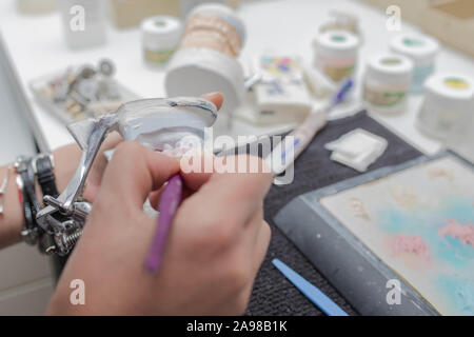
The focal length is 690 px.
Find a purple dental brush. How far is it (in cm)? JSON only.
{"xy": [164, 221], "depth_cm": 39.6}
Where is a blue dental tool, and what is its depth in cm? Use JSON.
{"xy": [310, 291], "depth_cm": 55.2}
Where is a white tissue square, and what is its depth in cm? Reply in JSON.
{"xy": [357, 149], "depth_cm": 68.4}
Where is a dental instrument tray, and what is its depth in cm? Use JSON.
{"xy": [81, 92], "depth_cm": 74.4}
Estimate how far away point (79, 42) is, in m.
0.895
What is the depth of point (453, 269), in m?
0.546
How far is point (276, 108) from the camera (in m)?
0.738
